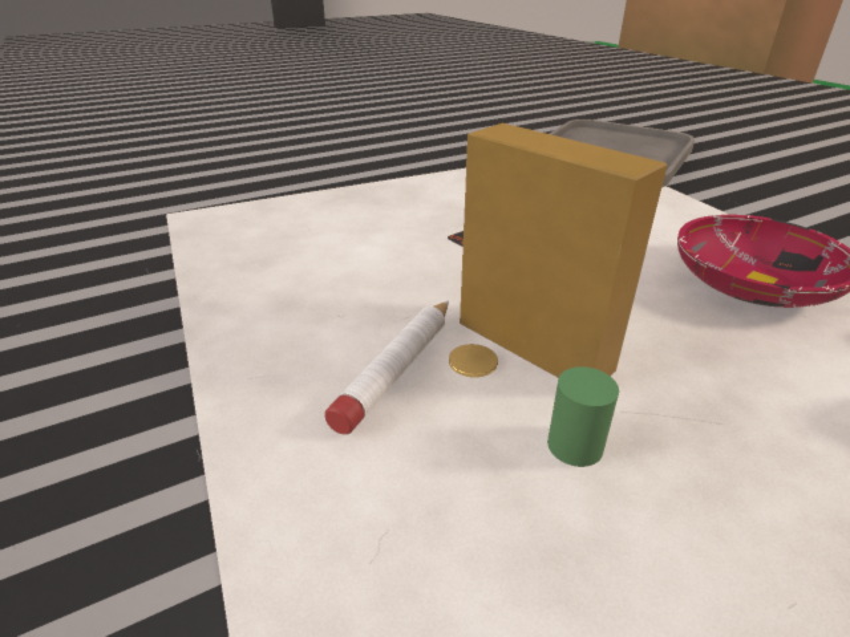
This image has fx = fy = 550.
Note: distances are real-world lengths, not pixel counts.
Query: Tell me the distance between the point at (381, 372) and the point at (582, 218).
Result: Around 9.9 centimetres.
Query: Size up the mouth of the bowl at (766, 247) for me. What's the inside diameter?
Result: Around 8.3 centimetres.
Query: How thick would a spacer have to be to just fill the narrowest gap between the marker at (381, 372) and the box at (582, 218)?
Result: Around 0.7 centimetres.
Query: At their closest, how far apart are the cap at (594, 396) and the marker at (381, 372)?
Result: Around 6.6 centimetres.
